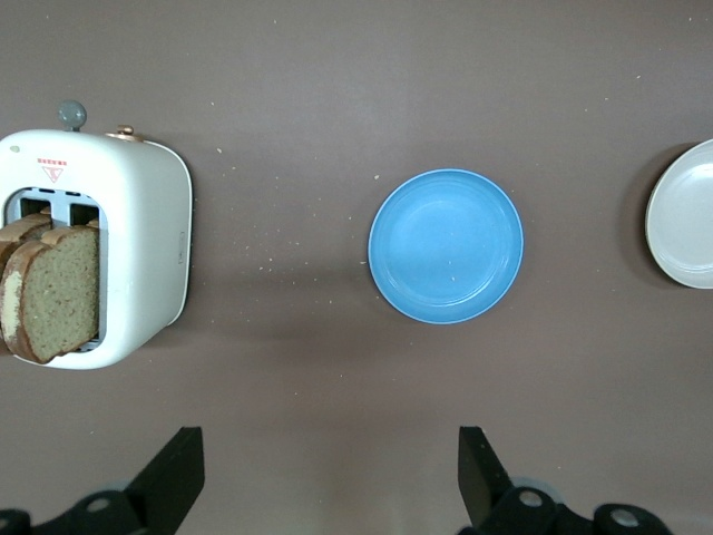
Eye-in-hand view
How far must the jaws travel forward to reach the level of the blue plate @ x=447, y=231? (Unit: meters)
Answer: 0.404
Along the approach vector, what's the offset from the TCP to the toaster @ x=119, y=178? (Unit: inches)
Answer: 8.9
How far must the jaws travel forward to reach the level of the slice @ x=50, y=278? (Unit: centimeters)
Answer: 18.5
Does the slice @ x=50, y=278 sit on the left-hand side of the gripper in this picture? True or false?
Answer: True.
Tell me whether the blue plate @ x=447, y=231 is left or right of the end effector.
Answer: right
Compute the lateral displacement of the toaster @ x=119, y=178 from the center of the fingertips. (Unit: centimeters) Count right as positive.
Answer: -20.3
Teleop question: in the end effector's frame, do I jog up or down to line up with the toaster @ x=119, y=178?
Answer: up
